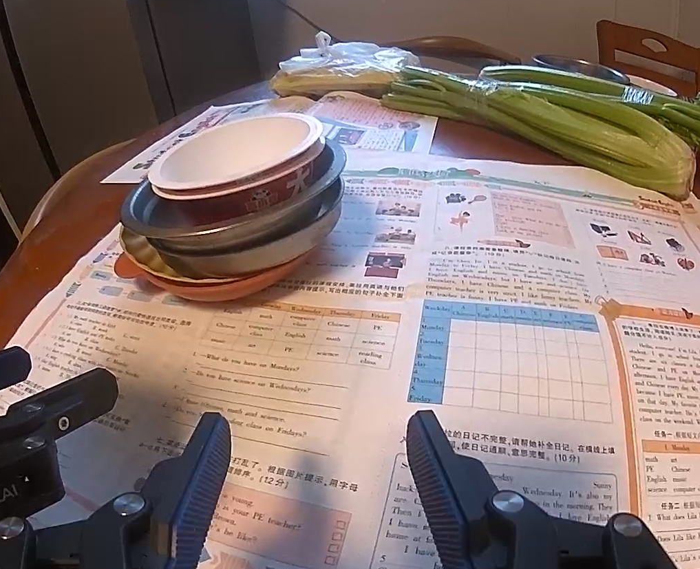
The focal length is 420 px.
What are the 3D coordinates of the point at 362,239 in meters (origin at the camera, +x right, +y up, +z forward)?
(0.009, 0.032, 0.300)

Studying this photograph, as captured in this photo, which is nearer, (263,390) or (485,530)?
(485,530)

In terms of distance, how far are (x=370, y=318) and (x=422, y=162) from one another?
21.4 centimetres

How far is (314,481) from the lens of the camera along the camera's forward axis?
16.6 centimetres

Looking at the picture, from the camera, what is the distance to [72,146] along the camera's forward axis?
0.988 meters

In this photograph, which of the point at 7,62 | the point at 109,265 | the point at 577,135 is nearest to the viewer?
the point at 109,265

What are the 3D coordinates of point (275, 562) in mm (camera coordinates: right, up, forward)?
(-28, -109, 138)

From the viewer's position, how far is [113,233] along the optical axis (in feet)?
1.127

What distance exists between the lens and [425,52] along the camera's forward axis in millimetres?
1245

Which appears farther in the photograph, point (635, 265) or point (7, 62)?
point (7, 62)

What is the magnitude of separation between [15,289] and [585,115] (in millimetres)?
596

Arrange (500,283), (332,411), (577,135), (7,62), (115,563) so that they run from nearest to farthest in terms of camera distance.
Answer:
(115,563) → (332,411) → (500,283) → (577,135) → (7,62)

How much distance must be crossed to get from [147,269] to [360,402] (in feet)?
0.486

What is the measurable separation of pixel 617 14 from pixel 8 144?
2.093 metres

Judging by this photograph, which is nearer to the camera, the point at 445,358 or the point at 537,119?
the point at 445,358

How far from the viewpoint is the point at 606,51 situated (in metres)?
0.930

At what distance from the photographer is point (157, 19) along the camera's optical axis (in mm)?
807

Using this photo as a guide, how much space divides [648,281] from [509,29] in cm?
128.7

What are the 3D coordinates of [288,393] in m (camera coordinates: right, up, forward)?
(-0.030, -0.054, 0.203)

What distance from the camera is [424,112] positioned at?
51.0cm

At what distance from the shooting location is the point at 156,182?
217 mm

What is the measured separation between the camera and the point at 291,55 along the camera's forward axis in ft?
4.461

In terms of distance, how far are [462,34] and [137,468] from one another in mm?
1473
